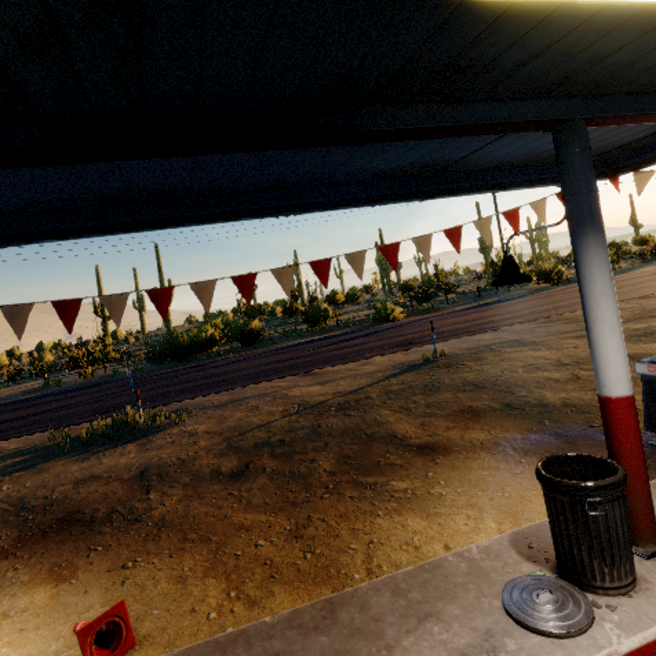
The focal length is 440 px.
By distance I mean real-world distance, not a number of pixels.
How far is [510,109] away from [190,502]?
21.4ft

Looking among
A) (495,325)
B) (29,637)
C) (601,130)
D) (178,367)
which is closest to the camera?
(29,637)

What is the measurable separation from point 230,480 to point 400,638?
14.0 ft

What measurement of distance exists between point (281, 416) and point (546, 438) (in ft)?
17.3

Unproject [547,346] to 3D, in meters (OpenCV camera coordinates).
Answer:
(6.04, 0.42, 12.73)

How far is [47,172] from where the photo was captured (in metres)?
3.50

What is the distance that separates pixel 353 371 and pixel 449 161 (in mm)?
8707

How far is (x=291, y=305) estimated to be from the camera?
4294 cm

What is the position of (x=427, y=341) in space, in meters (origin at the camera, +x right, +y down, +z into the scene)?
(3.55, 0.37, 16.29)

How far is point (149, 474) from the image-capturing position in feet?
26.1

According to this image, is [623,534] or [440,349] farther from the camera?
[440,349]

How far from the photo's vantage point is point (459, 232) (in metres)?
6.24

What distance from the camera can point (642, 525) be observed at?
429cm

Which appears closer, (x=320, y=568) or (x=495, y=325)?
(x=320, y=568)

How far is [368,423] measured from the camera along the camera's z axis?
8876 mm

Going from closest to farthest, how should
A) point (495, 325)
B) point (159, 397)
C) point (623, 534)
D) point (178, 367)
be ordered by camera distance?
point (623, 534), point (159, 397), point (495, 325), point (178, 367)

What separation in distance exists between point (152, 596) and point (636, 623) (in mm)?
4295

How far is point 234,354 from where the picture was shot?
74.5ft

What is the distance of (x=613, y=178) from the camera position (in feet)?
23.0

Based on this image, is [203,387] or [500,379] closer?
[500,379]

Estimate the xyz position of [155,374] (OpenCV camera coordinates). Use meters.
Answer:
(-8.04, 2.03, 20.18)

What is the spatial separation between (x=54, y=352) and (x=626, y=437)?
6237 cm

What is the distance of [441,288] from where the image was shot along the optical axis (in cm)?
4054
